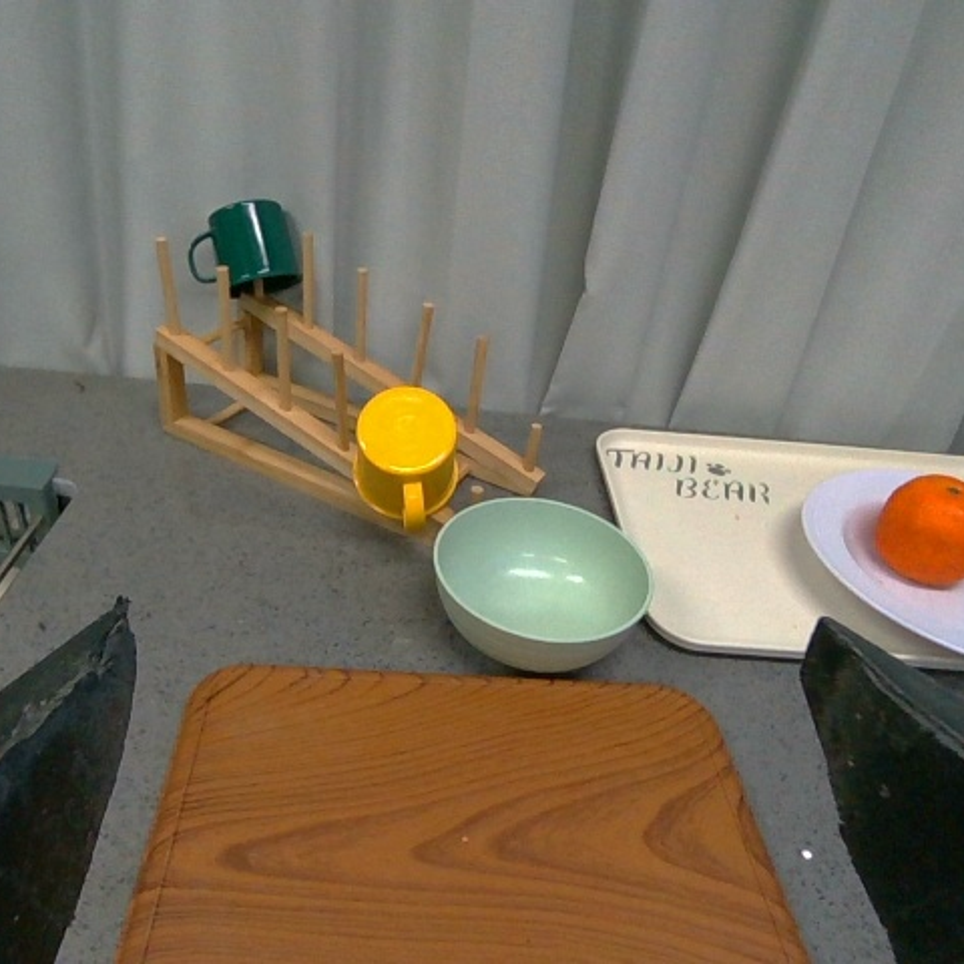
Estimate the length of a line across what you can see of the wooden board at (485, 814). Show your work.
True size ≈ 30.2 cm
Edge pixels: (157, 814), (752, 814)
Apparent size = 752 - 157 = 595 px
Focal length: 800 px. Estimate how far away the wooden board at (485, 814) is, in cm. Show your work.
Depth = focal length × true size / apparent size = 800 × 30.2 / 595 = 40.6 cm
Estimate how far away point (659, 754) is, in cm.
44.0
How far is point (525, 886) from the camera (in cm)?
37.1
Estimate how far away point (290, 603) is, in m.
0.538
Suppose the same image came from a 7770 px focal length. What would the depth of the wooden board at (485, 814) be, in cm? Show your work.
Depth = focal length × true size / apparent size = 7770 × 30.2 / 595 = 394.4 cm
